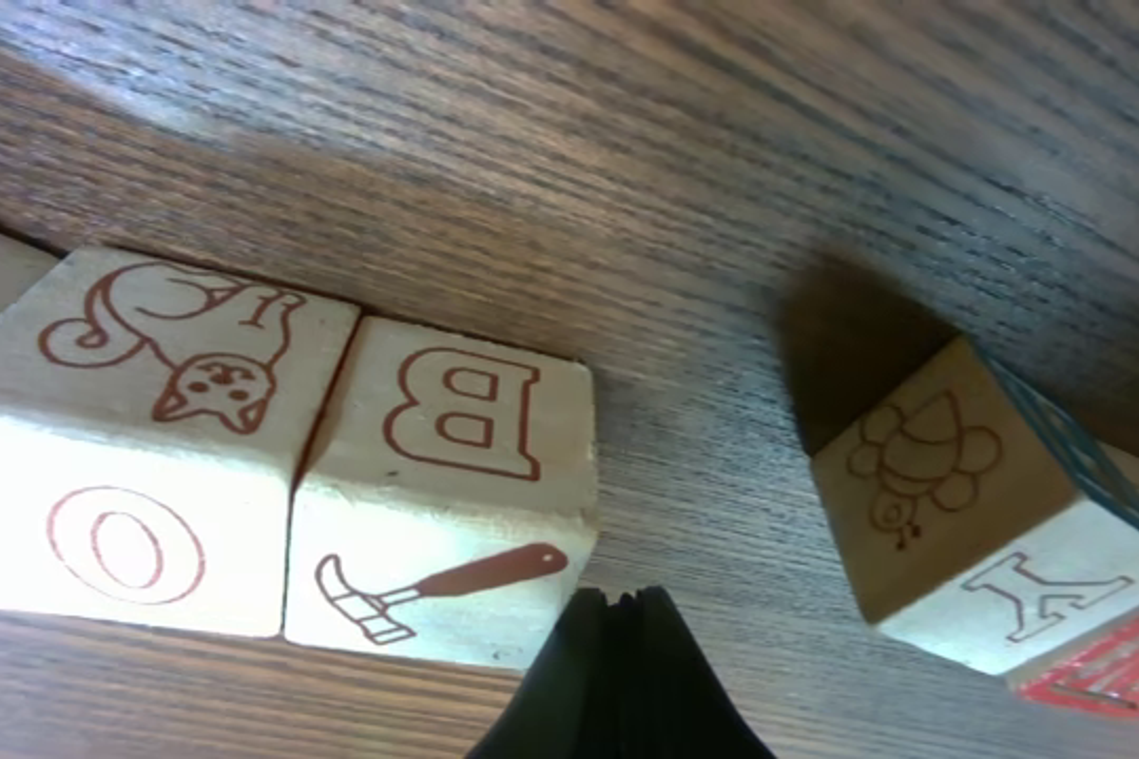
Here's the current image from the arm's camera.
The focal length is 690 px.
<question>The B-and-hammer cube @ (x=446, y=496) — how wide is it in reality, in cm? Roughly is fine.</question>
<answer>Around 3 cm</answer>
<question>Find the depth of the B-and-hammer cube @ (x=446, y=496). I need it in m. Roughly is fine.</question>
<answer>Around 0.07 m</answer>
